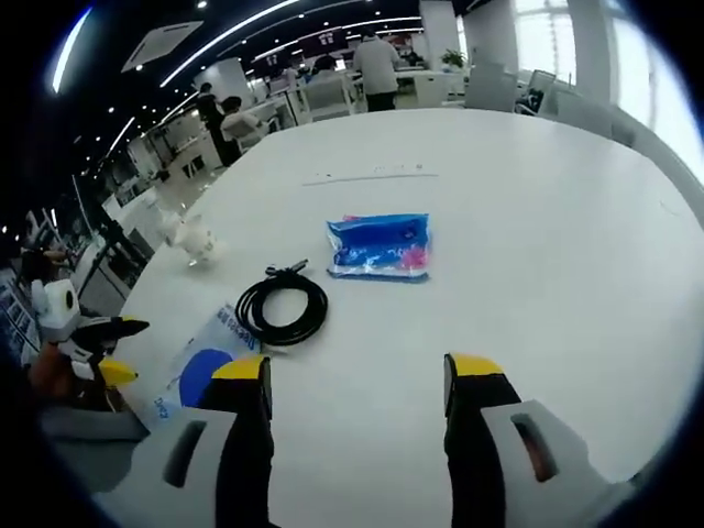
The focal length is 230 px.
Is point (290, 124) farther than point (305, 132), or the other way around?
point (290, 124)

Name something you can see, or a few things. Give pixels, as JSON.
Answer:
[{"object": "potted plant", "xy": [452, 57]}, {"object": "air-conditioning vent", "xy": [160, 44]}]

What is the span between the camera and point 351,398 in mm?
192

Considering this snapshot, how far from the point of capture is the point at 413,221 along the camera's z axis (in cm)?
26.5

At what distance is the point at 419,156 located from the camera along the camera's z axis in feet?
1.56

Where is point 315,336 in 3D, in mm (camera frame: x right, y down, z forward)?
(-44, 83, 245)

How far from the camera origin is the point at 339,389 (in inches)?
7.88

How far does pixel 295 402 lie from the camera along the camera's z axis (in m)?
0.20

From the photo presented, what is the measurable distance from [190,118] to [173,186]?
5.006 feet

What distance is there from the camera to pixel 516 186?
34.5cm

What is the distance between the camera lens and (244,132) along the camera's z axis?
87.48 inches

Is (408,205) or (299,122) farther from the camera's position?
(299,122)

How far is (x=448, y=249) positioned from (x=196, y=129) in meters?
5.46

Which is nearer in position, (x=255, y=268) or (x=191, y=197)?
(x=255, y=268)

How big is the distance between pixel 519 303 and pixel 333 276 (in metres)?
0.23

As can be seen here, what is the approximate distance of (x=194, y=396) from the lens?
0.663ft

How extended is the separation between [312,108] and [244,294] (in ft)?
7.66

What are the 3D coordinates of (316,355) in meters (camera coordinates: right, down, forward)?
(-0.041, 0.100, 0.229)
